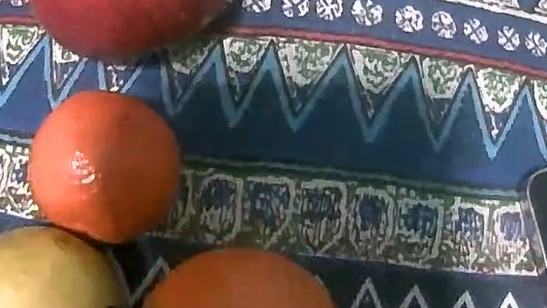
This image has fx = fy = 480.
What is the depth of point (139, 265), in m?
0.161
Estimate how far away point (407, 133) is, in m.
0.161
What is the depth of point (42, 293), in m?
0.111
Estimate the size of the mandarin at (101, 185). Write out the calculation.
Actual size ≈ 4.3 cm
Edges: (91, 238), (119, 93)
Size in pixels = sqrt((119 - 91)^2 + (238 - 93)^2) = 148 px
